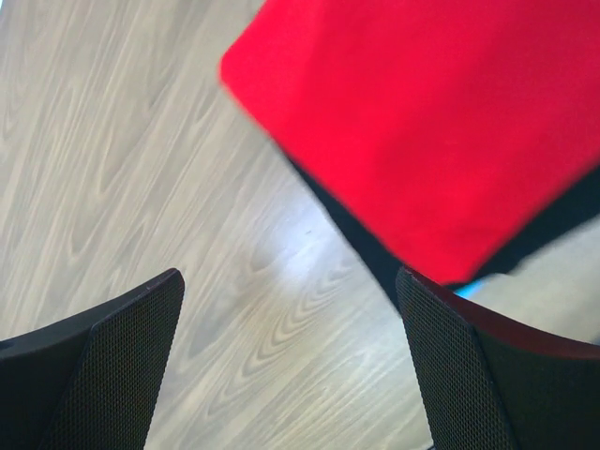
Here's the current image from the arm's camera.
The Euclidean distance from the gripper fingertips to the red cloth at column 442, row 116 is 18 centimetres.
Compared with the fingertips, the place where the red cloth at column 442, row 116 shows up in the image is higher.
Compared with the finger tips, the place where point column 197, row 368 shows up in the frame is lower.
